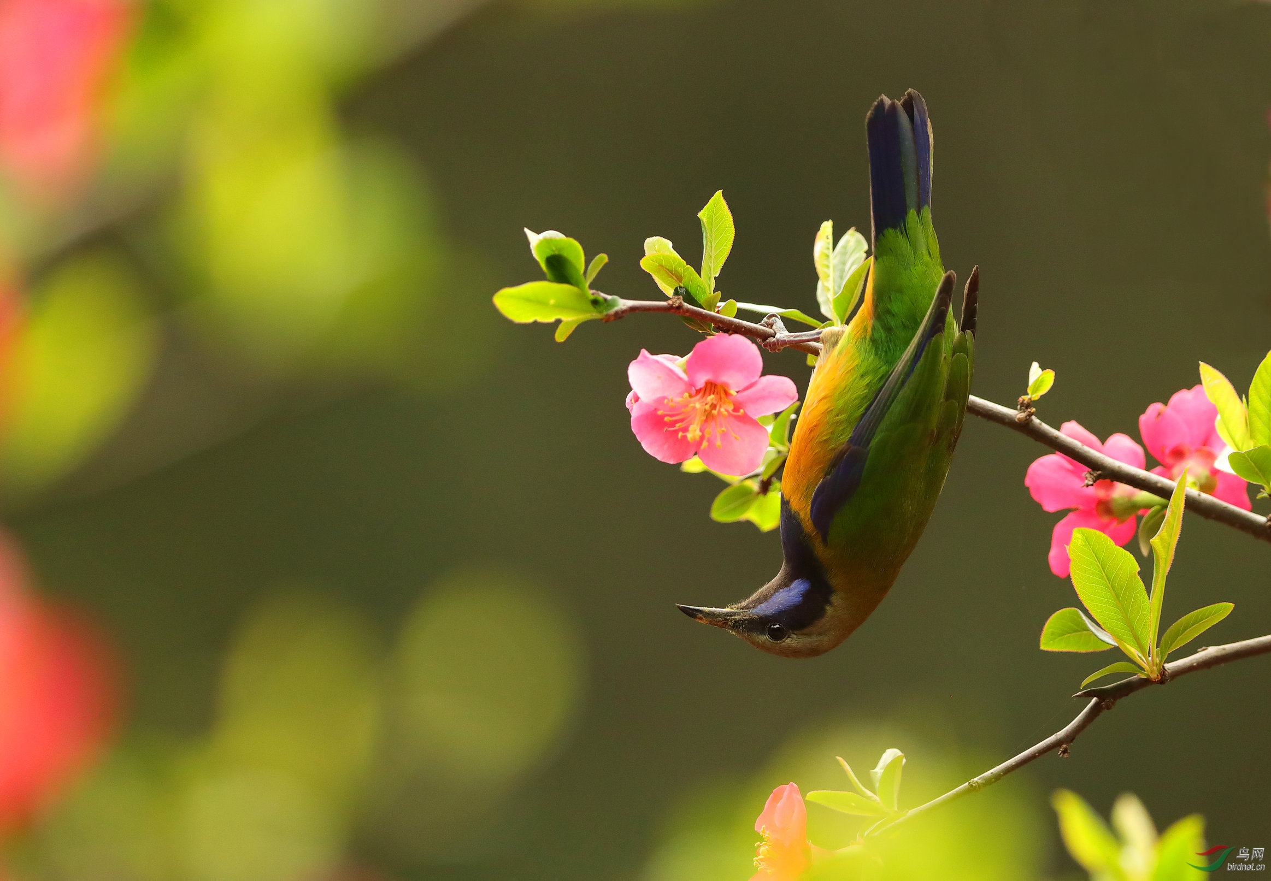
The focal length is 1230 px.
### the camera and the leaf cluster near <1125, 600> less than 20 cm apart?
nope

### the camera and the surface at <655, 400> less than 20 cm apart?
nope

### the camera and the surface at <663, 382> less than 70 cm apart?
yep

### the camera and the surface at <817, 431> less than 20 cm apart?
nope

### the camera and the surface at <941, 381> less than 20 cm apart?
nope

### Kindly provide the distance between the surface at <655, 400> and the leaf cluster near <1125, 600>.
It comes to 137 mm.

